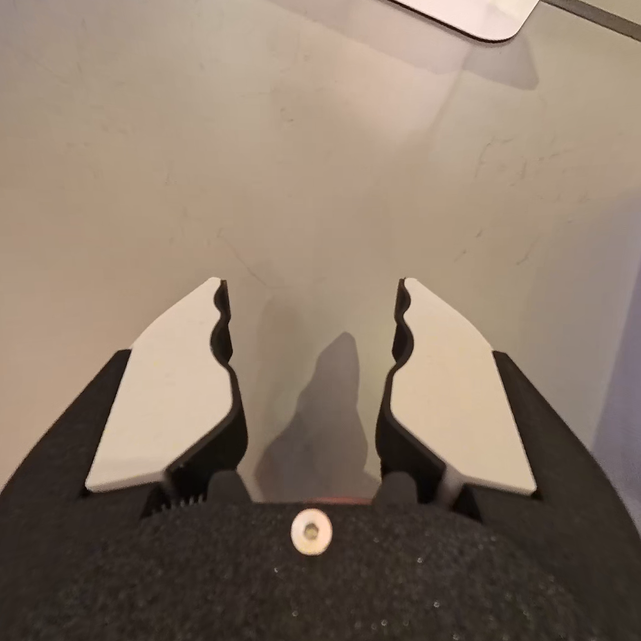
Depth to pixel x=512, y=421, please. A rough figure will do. 7 cm
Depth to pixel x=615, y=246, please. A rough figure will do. 21 cm
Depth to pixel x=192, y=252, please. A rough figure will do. 19 cm
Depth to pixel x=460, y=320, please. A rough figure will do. 10 cm
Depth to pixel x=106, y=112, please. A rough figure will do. 22 cm
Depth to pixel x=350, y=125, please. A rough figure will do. 23 cm
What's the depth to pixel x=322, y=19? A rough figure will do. 26 cm
